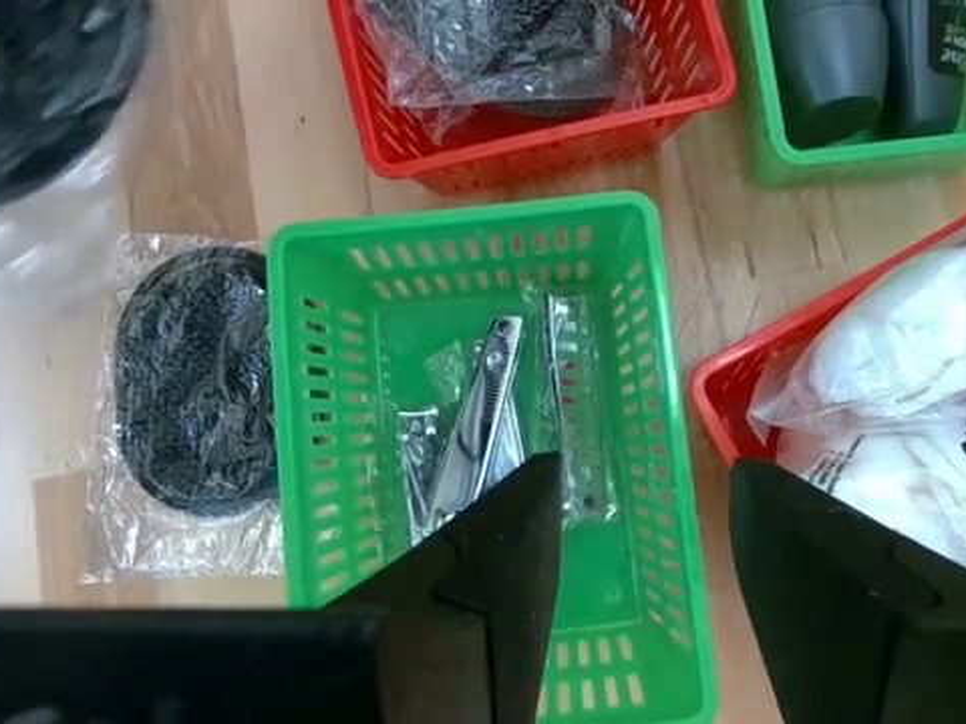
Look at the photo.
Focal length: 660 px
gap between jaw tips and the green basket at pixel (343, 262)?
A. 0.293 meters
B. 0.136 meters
B
